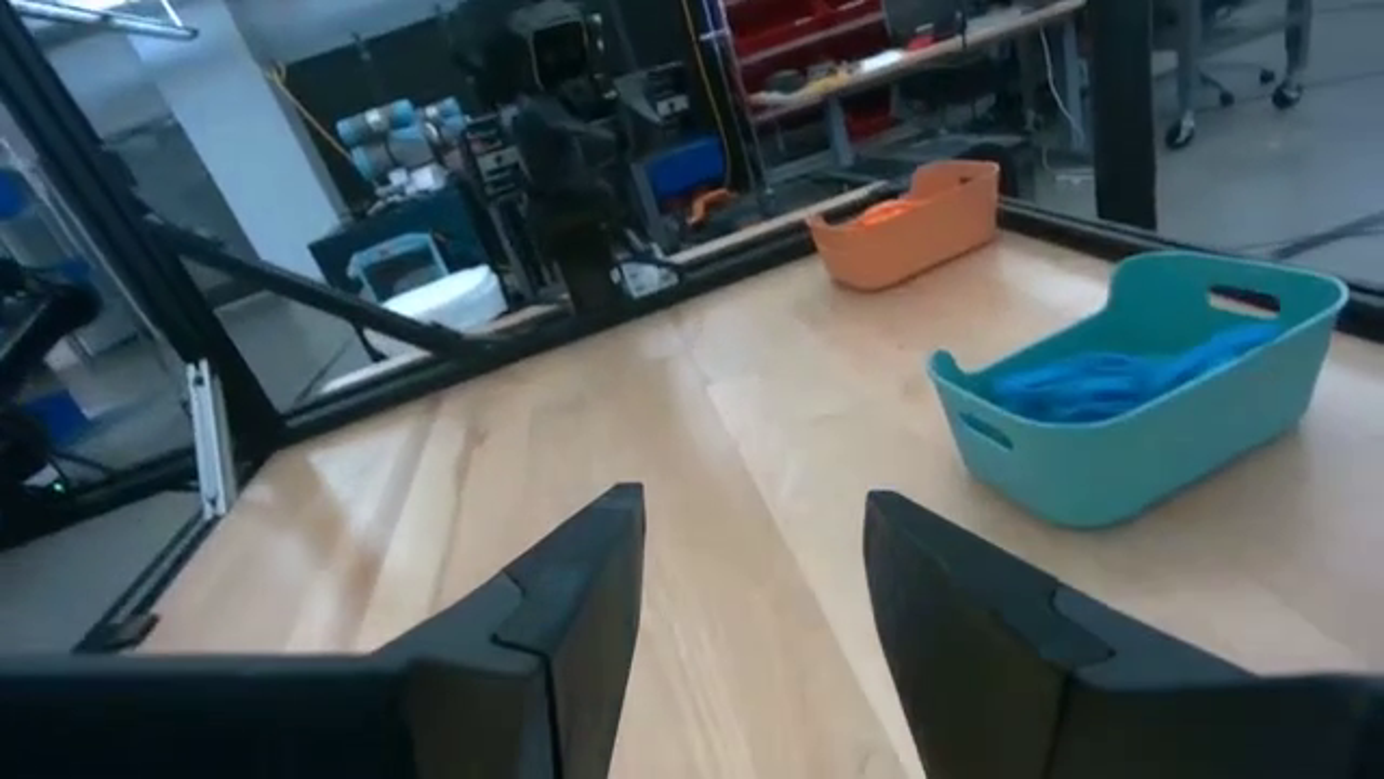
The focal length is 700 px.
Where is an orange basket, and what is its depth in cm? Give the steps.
Position in the image: (915, 230)
Opposite edges: (825, 263), (997, 186)
Size in the image = √((997 − 825)² + (263 − 186)²) = 188 px
True size ≈ 15.3 cm
Distance from the camera = focal length × true size ÷ size in the image = 700 × 15.3 ÷ 188 = 57.0 cm
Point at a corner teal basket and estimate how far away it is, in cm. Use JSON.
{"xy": [1088, 472], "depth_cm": 26.8}
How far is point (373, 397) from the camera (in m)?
0.705
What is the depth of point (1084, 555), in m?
0.280
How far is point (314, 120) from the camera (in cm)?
372.7
